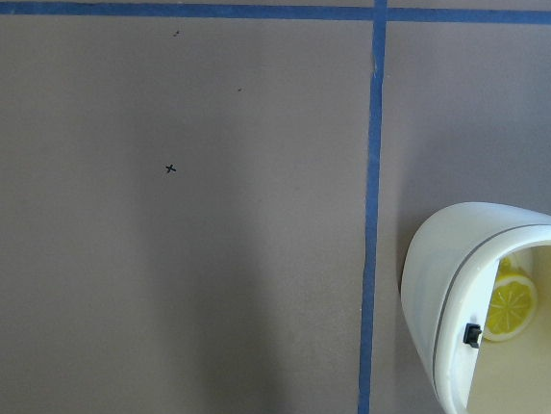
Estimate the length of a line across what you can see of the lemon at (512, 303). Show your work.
Real size ≈ 6.2 cm
Edge pixels: (505, 339), (521, 267)
Size in pixels = √((521 - 505)² + (339 - 267)²) = 74 px
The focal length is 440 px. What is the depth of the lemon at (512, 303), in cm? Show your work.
Depth = focal length · real size / size in pixels = 440 · 6.2 / 74 = 36.9 cm
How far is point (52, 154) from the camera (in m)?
0.36
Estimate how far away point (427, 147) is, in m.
0.36
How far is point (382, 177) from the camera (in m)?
0.37
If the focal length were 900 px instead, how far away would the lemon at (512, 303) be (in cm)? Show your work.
Depth = focal length · real size / size in pixels = 900 · 6.2 / 74 = 75.4 cm
